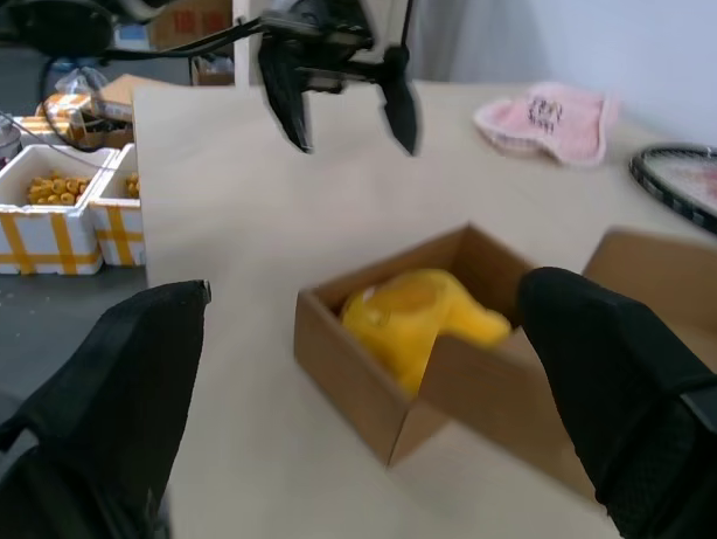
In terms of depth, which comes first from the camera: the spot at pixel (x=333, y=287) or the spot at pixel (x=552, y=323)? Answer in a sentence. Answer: In this photo, of the spot at pixel (x=333, y=287) and the spot at pixel (x=552, y=323), the one closer to the camera is the spot at pixel (x=552, y=323).
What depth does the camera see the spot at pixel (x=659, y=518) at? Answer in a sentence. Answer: From where the picture was taken, the spot at pixel (x=659, y=518) is about 0.063 meters away.
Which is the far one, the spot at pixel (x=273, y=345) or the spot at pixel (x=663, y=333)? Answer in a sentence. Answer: Between the spot at pixel (x=273, y=345) and the spot at pixel (x=663, y=333), the object deeper in the scene is the spot at pixel (x=273, y=345).
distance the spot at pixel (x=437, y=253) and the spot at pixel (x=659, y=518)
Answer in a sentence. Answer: Measured in 3D, the distance from the spot at pixel (x=437, y=253) to the spot at pixel (x=659, y=518) is 0.247 meters.
